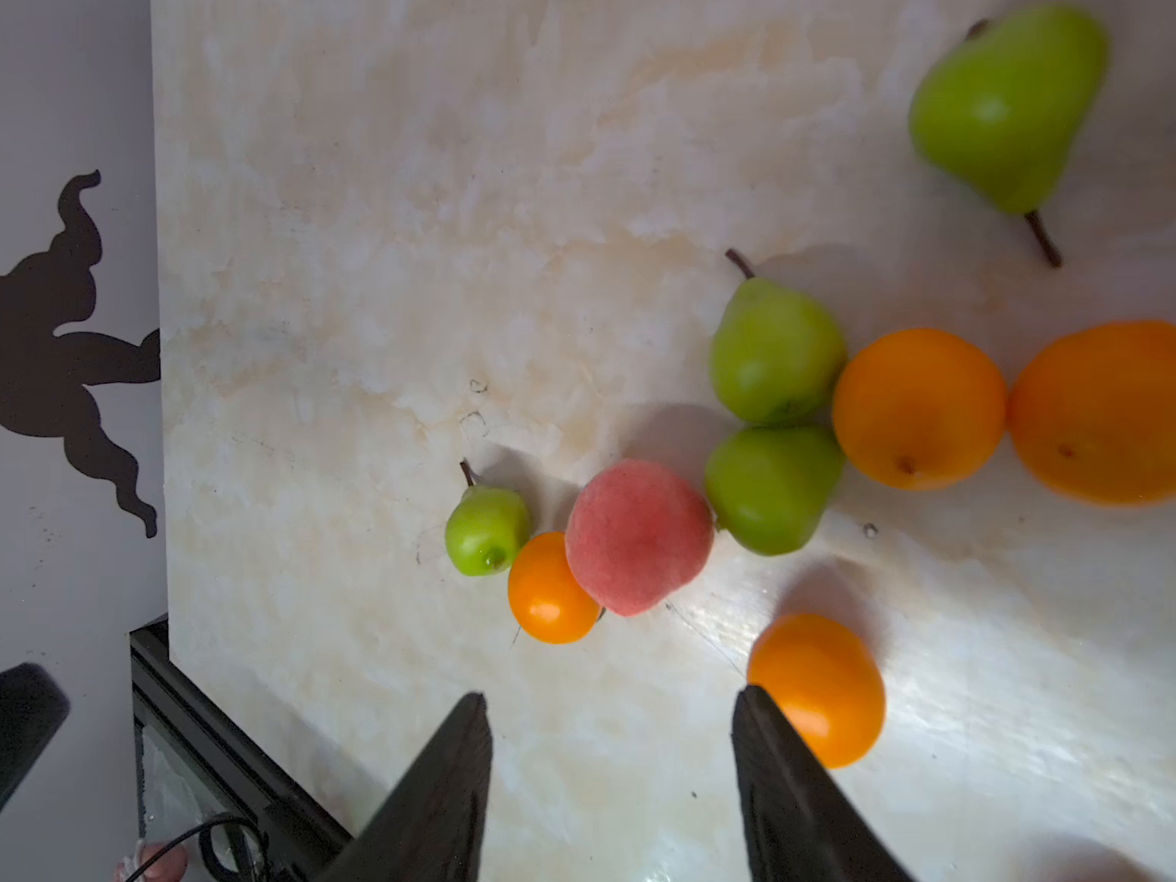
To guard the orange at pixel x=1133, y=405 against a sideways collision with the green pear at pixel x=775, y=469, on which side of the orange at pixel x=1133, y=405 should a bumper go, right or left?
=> left
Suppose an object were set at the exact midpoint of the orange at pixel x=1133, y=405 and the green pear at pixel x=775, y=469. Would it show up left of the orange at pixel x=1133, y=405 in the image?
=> yes
